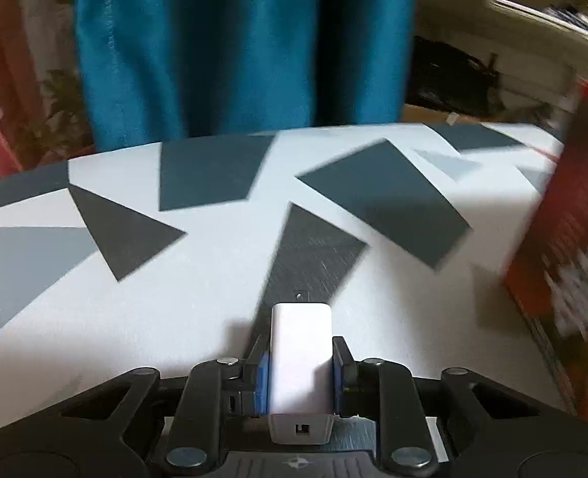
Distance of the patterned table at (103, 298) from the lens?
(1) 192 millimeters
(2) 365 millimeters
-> 1
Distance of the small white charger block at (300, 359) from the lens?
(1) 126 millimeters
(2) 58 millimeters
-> 1
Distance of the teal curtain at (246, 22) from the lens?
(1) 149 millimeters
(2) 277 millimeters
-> 2
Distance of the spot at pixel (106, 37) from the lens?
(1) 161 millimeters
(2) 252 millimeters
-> 2
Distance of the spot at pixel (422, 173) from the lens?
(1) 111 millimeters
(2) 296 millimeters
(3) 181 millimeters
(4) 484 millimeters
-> 2
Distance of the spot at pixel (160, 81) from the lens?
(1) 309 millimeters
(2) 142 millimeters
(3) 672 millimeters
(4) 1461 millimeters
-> 1
